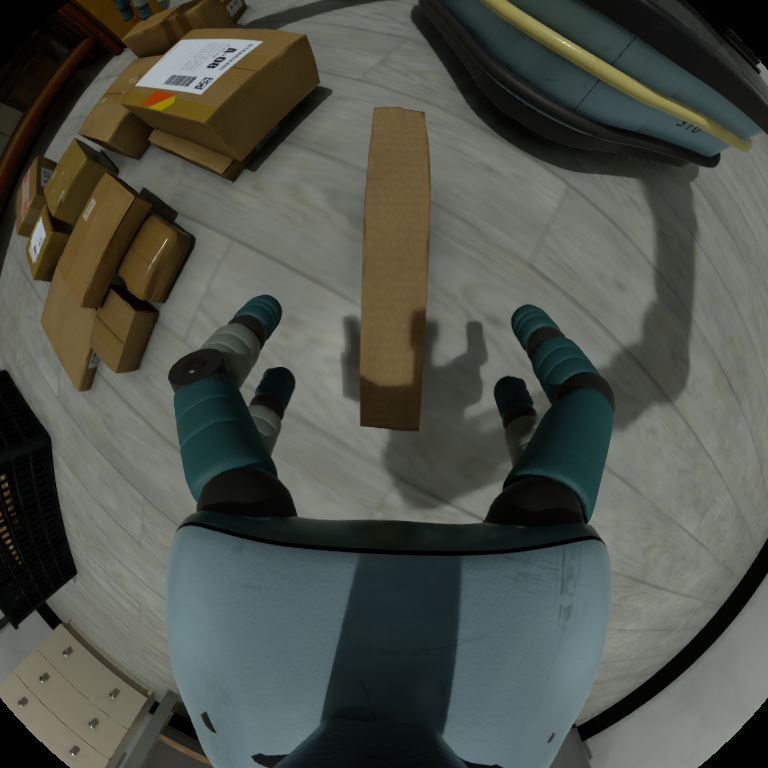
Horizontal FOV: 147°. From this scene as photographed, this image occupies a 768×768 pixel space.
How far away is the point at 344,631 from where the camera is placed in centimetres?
2.4

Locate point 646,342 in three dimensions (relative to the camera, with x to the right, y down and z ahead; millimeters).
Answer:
(328, -52, 270)

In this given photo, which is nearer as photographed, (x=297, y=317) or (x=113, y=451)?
(x=297, y=317)

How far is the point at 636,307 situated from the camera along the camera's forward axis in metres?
0.265

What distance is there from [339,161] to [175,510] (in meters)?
0.492

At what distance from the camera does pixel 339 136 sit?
0.251m

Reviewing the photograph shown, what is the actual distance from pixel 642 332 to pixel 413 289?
0.326 m

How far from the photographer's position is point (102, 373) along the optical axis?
11.91 inches

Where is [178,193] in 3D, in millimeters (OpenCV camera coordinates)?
(-263, -244, 263)

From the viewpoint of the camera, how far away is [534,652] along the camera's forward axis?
0.069 ft

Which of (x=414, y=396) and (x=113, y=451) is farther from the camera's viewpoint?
(x=113, y=451)

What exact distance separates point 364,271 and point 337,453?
204mm

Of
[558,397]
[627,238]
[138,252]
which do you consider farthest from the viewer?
[627,238]

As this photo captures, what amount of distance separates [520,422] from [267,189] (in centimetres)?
33.0

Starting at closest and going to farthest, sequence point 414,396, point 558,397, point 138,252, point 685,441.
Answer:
1. point 558,397
2. point 414,396
3. point 138,252
4. point 685,441

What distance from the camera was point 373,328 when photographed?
0.156 meters

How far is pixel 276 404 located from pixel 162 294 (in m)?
0.284

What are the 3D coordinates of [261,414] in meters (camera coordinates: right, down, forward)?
(-0.048, 0.012, 0.110)

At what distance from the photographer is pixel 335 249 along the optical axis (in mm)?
272

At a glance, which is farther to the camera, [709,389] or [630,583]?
[630,583]

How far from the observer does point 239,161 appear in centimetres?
24.2

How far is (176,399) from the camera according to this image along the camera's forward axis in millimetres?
62

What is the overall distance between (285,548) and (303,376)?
26.9 centimetres
